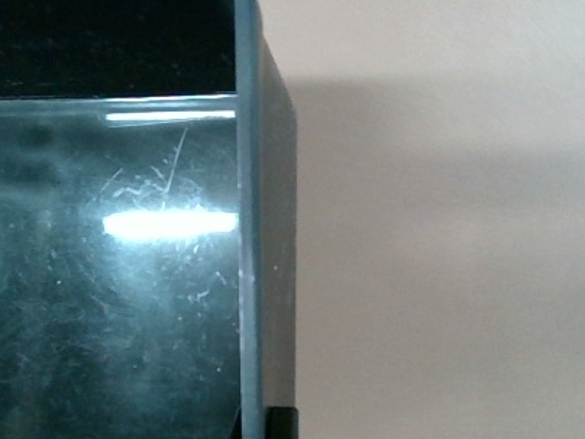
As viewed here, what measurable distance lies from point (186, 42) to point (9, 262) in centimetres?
14.6

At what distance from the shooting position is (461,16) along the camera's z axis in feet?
0.94

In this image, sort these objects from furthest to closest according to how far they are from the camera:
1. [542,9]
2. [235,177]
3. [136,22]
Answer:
[542,9] > [235,177] > [136,22]

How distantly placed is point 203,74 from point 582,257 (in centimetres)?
23.3

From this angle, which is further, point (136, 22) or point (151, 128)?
point (151, 128)

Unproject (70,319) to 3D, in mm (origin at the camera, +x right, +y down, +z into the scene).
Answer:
(-99, 45, 251)

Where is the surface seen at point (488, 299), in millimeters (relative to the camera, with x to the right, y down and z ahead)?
(111, 45, 314)

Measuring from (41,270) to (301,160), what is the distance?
0.451ft

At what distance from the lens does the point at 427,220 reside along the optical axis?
305mm

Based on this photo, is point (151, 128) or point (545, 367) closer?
point (151, 128)

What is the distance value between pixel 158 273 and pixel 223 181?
0.05 metres

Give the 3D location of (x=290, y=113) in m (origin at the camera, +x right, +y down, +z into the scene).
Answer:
(-0.001, -0.034, 0.180)

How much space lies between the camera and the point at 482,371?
322 mm

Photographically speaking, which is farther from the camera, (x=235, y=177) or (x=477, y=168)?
(x=477, y=168)

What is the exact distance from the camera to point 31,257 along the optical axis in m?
0.25

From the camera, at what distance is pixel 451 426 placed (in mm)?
329

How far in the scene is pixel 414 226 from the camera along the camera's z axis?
306 millimetres

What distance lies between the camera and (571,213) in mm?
304

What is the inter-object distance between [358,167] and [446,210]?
5.4 centimetres

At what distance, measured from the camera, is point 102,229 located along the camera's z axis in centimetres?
24.6

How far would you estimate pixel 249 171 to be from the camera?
0.12 meters

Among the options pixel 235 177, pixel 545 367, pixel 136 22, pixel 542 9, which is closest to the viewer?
pixel 136 22

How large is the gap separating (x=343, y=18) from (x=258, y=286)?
20.5cm
